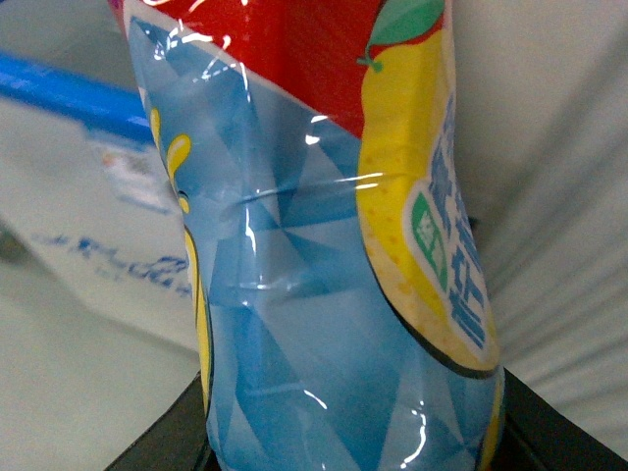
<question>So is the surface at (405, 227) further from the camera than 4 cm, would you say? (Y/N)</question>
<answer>Y.</answer>
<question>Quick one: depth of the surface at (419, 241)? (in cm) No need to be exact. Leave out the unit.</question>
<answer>6</answer>
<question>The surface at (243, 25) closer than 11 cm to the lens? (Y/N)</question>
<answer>Y.</answer>
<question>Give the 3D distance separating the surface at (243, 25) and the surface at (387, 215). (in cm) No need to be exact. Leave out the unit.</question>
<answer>4</answer>
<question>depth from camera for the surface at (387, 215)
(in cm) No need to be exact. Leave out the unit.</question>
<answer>6</answer>
